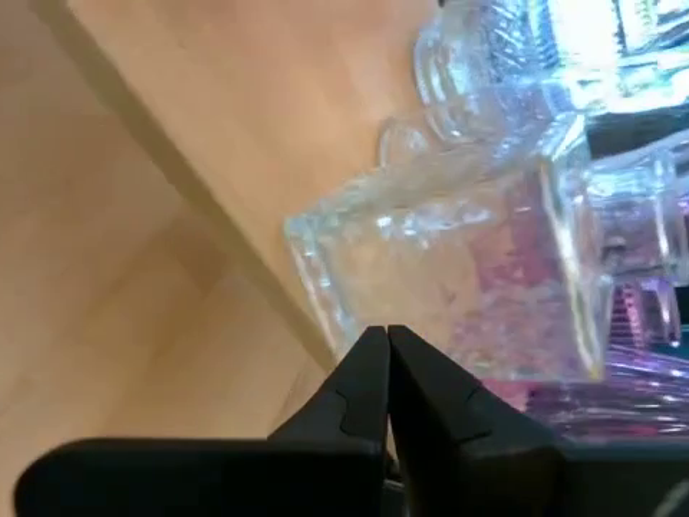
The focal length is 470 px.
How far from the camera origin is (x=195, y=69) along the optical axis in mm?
108

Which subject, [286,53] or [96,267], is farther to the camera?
[96,267]

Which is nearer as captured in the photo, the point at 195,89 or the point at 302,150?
the point at 195,89

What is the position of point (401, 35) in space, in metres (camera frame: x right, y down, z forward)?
(0.024, -0.097, 0.201)

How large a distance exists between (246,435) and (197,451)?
0.273m

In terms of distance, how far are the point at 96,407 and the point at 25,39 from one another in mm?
175

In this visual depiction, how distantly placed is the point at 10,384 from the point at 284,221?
0.498 ft

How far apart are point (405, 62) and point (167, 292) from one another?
0.557 feet

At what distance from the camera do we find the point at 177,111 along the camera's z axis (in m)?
0.102

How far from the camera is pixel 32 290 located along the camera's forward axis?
0.201 metres

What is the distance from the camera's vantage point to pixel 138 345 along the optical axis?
23.7cm

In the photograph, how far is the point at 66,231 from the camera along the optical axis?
216 millimetres

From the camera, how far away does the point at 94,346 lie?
0.219 m

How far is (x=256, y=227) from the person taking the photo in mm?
115

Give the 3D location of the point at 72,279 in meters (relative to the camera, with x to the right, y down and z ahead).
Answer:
(-0.128, 0.010, 0.215)

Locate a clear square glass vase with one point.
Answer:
[451,273]

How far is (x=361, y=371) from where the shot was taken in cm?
7.9

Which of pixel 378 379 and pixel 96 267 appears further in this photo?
pixel 96 267
